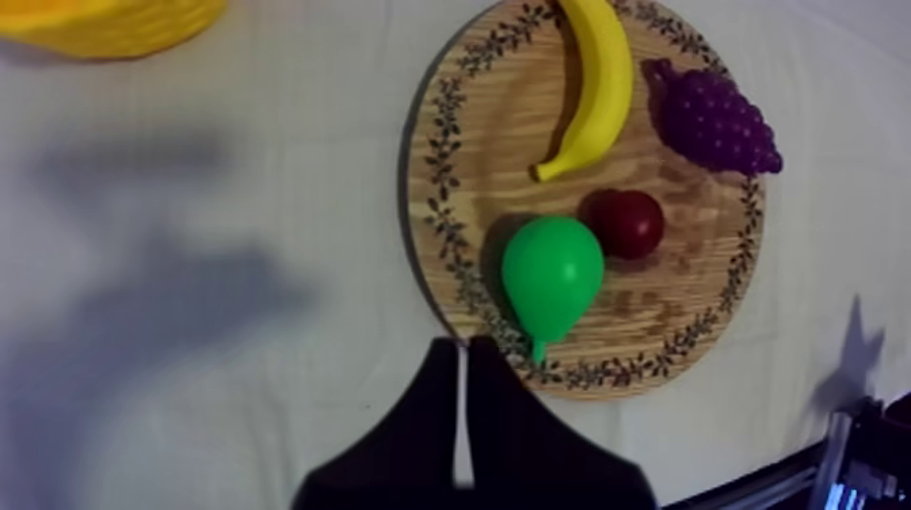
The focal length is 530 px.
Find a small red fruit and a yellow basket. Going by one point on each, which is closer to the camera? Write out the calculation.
Small red fruit: at (624, 216), depth ~ 36.0 cm
Yellow basket: at (90, 29), depth ~ 20.3 cm
Compare the depths: 20.3 < 36.0
Closer to the camera: yellow basket
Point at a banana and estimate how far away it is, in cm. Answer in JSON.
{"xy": [605, 99], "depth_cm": 35.3}
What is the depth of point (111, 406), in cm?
30.1
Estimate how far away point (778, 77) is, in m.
0.457
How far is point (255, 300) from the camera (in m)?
0.331
